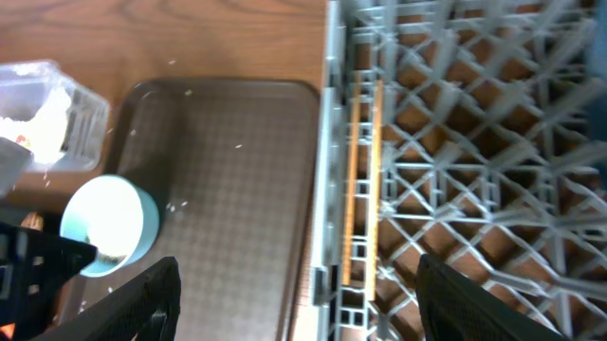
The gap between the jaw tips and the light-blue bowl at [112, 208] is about 40 centimetres.
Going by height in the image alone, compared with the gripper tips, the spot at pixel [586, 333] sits lower.
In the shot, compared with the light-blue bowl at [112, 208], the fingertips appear lower.
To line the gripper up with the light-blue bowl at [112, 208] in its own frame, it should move 25 centimetres to the left and 15 centimetres down.
